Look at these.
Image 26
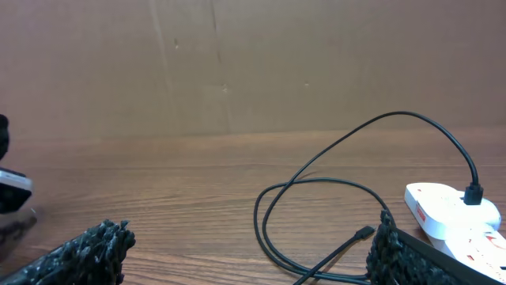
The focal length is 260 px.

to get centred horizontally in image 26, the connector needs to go left.
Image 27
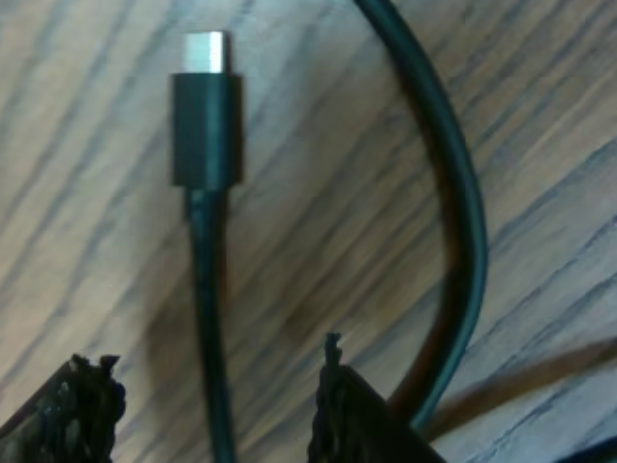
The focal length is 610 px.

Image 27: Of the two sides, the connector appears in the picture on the left.
